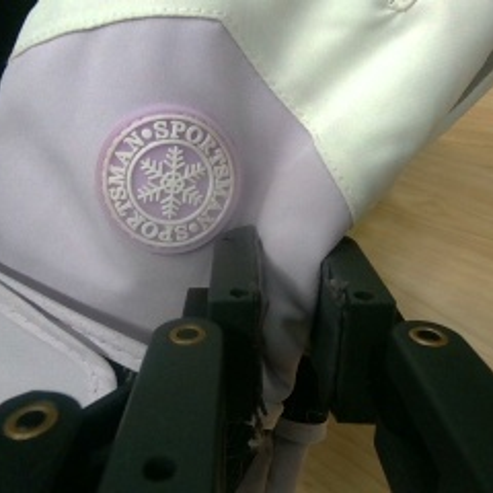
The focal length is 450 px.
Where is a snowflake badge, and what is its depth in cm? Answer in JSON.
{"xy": [167, 185], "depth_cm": 9.1}
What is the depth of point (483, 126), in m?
0.324
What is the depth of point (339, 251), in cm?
9.4
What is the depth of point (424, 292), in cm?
26.4
